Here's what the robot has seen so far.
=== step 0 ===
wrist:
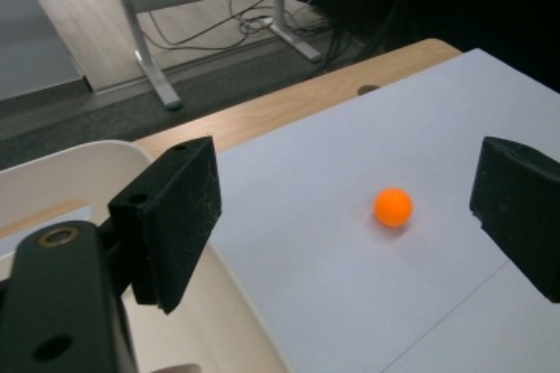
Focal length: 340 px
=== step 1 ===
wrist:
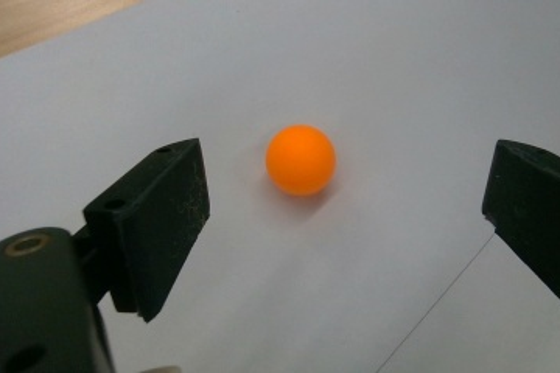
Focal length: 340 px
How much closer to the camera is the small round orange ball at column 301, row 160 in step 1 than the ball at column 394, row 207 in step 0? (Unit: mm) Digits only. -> 162
